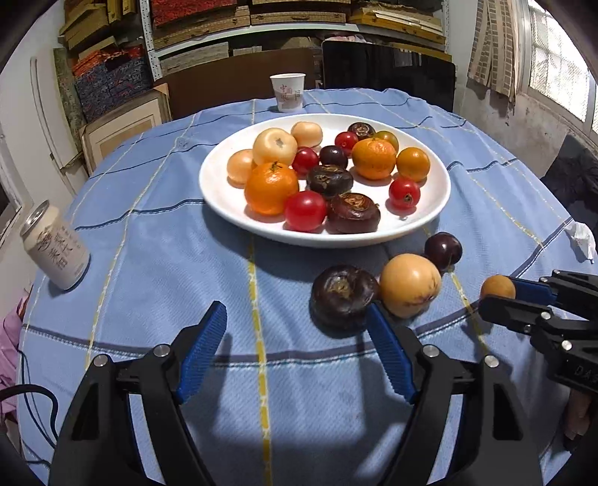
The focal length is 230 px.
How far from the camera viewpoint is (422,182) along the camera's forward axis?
21.2 cm

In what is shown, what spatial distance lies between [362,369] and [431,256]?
97 mm

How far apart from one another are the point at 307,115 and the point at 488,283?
1.014 feet

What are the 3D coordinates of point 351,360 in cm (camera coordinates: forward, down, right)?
(12.3, 6.8, 3.4)

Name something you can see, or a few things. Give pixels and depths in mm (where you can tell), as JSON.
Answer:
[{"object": "paper cup", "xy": [288, 92], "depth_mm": 393}, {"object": "white drink can", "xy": [56, 249]}, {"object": "pale yellow fruit", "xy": [409, 285], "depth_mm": 117}, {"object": "white plate", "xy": [224, 194]}, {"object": "dark plum", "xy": [443, 249], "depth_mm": 146}, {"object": "crumpled tissue", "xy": [581, 239]}]

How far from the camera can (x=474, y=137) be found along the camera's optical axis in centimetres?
32.9

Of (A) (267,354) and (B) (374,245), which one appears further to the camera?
(B) (374,245)

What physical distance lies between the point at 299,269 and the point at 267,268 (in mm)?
23

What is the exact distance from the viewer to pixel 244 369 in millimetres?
122

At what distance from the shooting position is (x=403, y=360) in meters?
0.070

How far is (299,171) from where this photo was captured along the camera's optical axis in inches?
8.87

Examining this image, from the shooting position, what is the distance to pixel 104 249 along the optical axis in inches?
7.84

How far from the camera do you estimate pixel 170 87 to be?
89.6cm

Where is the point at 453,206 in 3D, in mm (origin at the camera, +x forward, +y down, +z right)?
(206, -44, 173)

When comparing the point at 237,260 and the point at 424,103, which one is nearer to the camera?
the point at 237,260

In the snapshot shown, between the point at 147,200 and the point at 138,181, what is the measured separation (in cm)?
8.4

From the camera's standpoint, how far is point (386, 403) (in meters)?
0.102

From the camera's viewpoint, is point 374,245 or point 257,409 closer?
point 257,409
